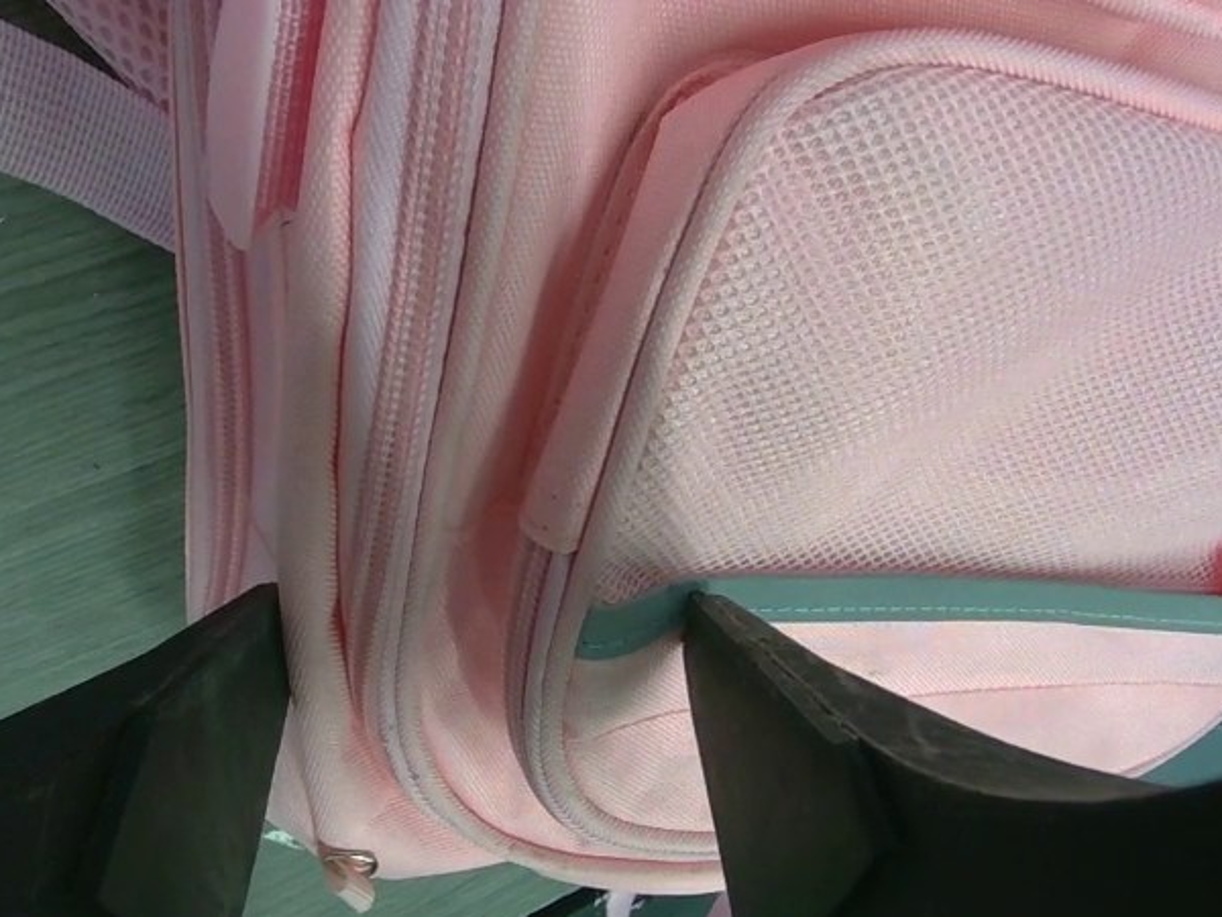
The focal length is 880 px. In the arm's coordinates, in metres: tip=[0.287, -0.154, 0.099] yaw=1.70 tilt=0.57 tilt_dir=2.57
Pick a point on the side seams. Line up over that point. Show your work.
Side seams: at (371, 408)
Where the gripper would land: (482, 599)
Offset right in the picture ≈ -0.020 m
Offset up in the picture ≈ 0.042 m
Picture right, in the arm's axes = (cos(yaw), sin(yaw)) = (cos(1.70), sin(1.70)) = (-0.129, 0.992)
Picture up, in the arm's axes = (-sin(yaw), cos(yaw)) = (-0.992, -0.129)
Move = offset right × picture right + offset up × picture up = -0.020 × (-0.129, 0.992) + 0.042 × (-0.992, -0.129) = (-0.039, -0.025) m
New position = tip + move = (0.287, -0.154) + (-0.039, -0.025) = (0.248, -0.179) m
Distance to move = √((-0.039)² + (-0.025)²) = 0.046 m
Lined up before moving (within 0.02 m)? 0.046 ≥ 0.02, so no
